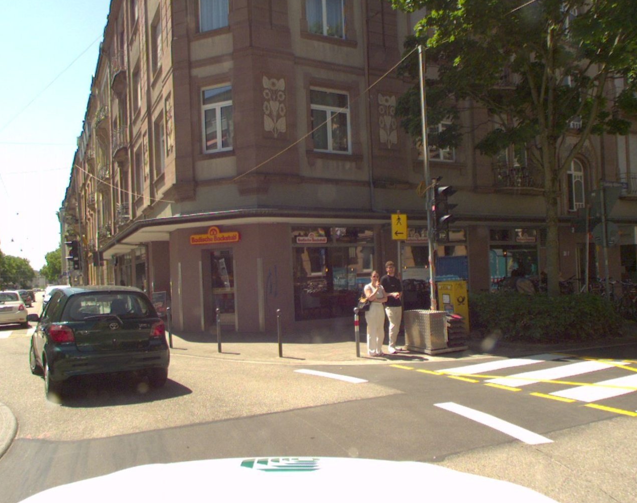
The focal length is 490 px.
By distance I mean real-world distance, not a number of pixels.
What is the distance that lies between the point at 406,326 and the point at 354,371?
2.96m

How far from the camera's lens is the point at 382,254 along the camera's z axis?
15.6 metres

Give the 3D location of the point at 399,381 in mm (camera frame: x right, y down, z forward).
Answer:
(1126, 1861, 7119)

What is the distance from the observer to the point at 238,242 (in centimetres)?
1362

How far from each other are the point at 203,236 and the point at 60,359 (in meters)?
7.81

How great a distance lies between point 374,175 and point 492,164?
5.31 metres

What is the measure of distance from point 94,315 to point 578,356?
8248 mm

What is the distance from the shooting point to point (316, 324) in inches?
565

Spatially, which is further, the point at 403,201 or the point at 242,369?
the point at 403,201

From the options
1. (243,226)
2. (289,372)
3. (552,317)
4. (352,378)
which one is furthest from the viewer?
(243,226)

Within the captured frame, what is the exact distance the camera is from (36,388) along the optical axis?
6.78m

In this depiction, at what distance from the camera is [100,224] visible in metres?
35.5

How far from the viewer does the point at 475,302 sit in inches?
457

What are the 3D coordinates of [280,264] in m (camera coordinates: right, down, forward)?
(-1.18, 0.39, 13.91)

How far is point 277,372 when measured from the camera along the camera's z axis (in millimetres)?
7957

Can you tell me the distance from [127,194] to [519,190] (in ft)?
58.9

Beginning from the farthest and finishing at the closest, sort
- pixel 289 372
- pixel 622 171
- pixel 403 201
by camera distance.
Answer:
pixel 622 171 > pixel 403 201 > pixel 289 372

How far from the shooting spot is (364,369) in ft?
26.4

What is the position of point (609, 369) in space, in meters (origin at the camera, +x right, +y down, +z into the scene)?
(4.33, 1.77, 7.76)

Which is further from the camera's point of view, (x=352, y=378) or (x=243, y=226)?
(x=243, y=226)

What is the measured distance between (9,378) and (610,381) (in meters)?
9.41

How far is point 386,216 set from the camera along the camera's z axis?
47.4 feet

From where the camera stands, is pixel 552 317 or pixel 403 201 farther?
pixel 403 201
